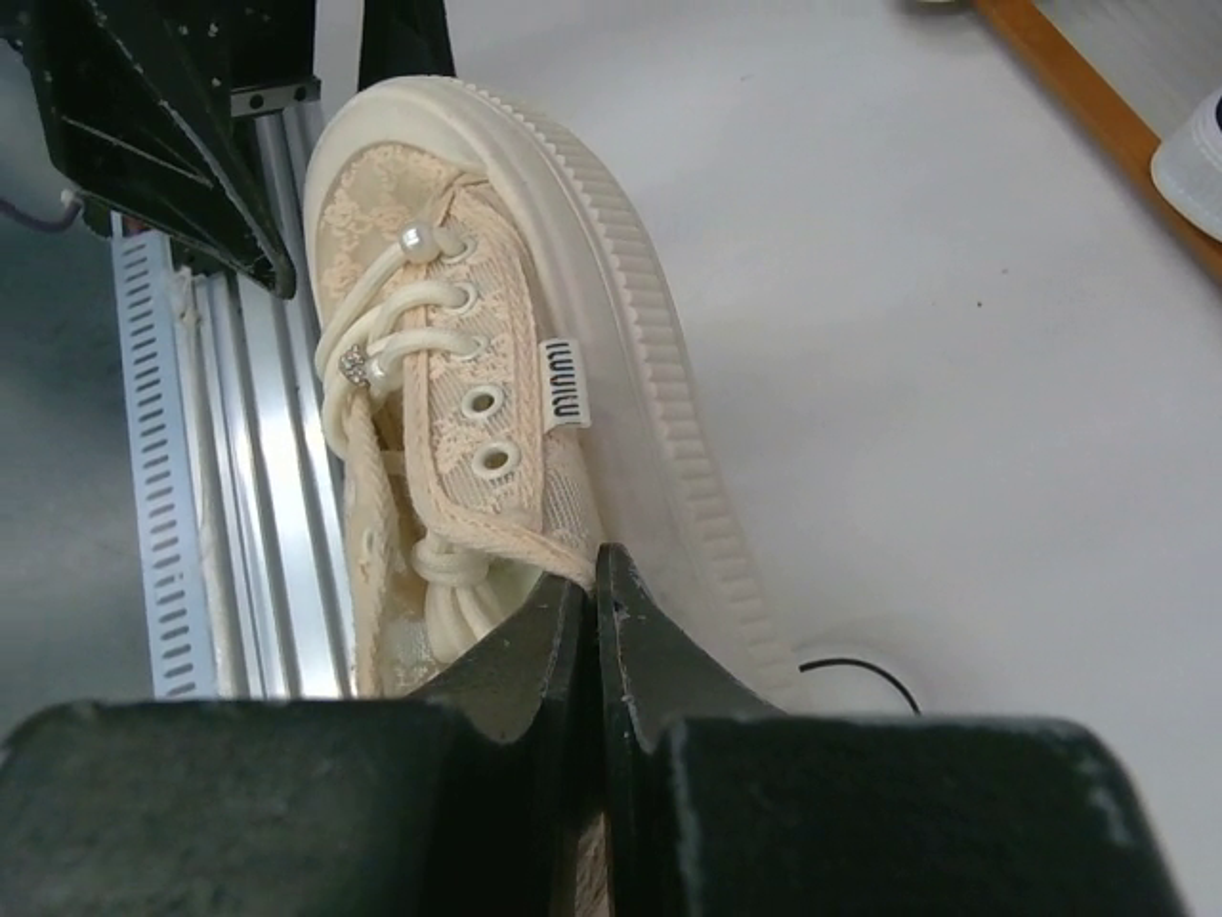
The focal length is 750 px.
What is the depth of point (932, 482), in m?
0.376
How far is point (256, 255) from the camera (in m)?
0.230
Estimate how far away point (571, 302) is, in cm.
16.8
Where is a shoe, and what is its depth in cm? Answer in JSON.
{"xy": [510, 421], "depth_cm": 14.5}
